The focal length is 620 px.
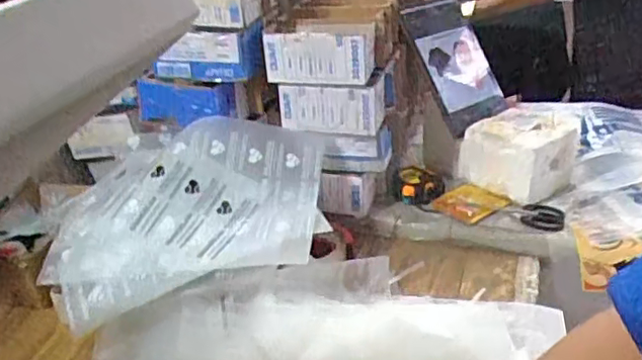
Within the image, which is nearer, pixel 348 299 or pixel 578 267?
pixel 348 299

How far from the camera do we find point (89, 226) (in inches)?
34.80

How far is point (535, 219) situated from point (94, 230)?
2.239 feet

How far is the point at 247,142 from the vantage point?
0.943m

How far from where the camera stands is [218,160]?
0.924 m

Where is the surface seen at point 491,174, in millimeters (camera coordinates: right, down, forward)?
(297, -10, 1078)

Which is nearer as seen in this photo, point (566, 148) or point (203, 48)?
point (203, 48)

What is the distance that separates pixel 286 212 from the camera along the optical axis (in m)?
0.891

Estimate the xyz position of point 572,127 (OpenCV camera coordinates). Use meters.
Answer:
(0.461, -0.096, 1.135)

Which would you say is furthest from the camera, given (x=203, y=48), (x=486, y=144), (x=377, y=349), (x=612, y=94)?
(x=612, y=94)

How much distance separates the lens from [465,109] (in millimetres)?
1116

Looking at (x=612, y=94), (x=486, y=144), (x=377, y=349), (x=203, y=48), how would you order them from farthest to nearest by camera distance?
(x=612, y=94) > (x=486, y=144) > (x=203, y=48) > (x=377, y=349)

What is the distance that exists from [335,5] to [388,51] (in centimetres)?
11.8

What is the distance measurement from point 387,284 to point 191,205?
0.304 meters

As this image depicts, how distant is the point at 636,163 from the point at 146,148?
2.865 ft

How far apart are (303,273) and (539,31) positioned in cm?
123.1

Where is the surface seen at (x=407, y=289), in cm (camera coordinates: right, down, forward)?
(12.7, 16.2, 91.1)

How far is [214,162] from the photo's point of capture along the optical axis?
921 mm

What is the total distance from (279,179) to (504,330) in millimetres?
384

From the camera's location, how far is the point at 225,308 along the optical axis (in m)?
0.814

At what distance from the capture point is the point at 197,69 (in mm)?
934

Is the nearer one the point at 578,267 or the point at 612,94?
the point at 578,267

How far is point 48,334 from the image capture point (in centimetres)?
87.8
